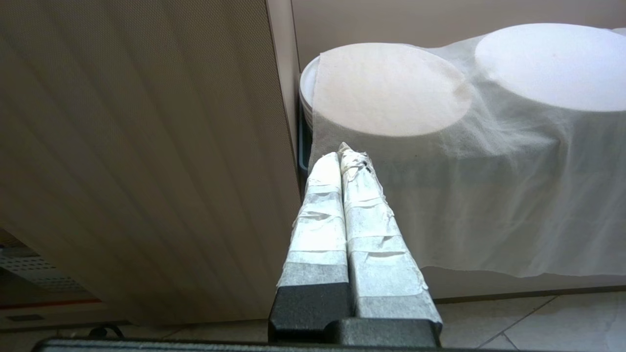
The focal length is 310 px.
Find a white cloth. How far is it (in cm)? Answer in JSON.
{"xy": [488, 195], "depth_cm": 41.8}
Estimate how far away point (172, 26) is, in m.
0.244
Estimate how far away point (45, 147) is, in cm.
32.6
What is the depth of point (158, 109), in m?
0.297
